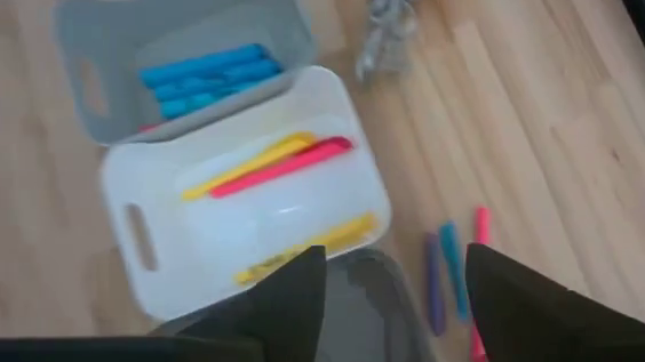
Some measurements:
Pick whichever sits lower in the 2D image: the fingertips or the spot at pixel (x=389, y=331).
the spot at pixel (x=389, y=331)
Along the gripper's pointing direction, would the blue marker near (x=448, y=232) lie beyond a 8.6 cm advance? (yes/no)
yes
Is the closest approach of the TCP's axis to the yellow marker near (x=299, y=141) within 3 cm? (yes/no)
no
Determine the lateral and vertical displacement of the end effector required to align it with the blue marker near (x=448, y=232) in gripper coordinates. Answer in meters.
0.066 m to the right / 0.091 m down
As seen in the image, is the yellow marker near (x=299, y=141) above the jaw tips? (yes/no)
yes
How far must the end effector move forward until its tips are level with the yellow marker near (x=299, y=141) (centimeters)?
23.7 cm
